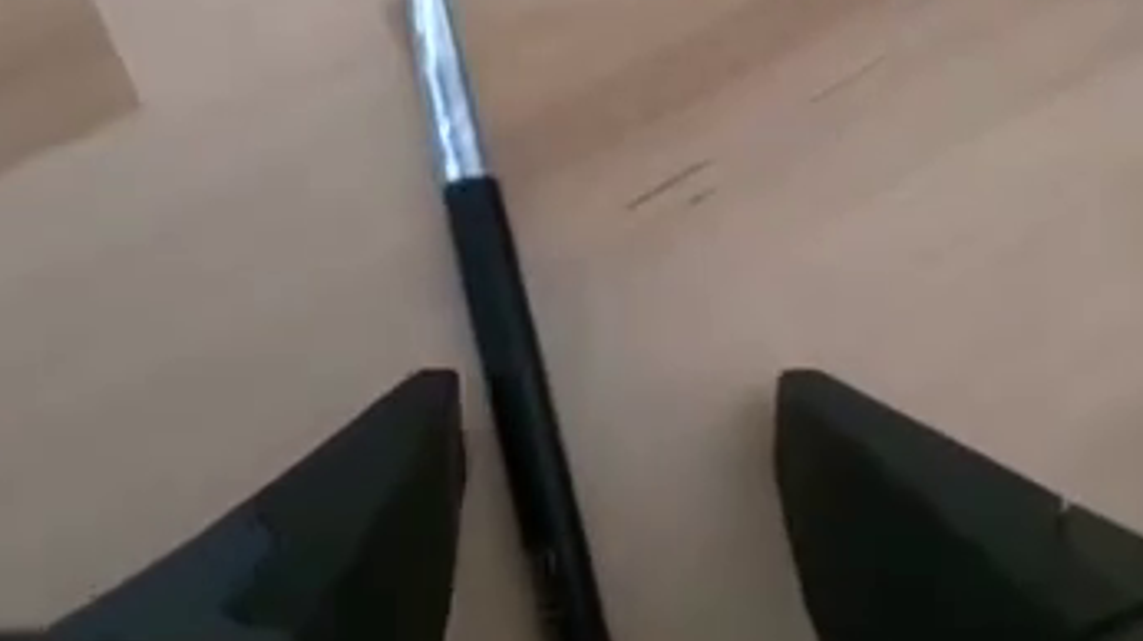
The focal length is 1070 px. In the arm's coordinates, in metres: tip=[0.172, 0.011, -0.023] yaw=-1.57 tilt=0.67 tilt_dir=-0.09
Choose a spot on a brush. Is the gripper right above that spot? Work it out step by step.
Brush: at (516, 351)
Going straight down, the gripper lands at: (626, 427)
Error right in the picture ≈ -0.011 m
Error up in the picture ≈ 0.007 m
Picture right, in the arm's axes = (cos(yaw), sin(yaw)) = (cos(-1.57), sin(-1.57)) = (0.001, -1.000)
Picture up, in the arm's axes = (-sin(yaw), cos(yaw)) = (1.000, 0.001)
Move = error right · picture right + error up · picture up = -0.011 · (0.001, -1.000) + 0.007 · (1.000, 0.001) = (0.007, 0.011) m
Goal = tip + move = (0.172, 0.011) + (0.007, 0.011) = (0.179, 0.022) m
Distance to move = √(0.007² + 0.011²) = 0.013 m
Lined up (within 0.02 m)? 0.013 < 0.02, so yes
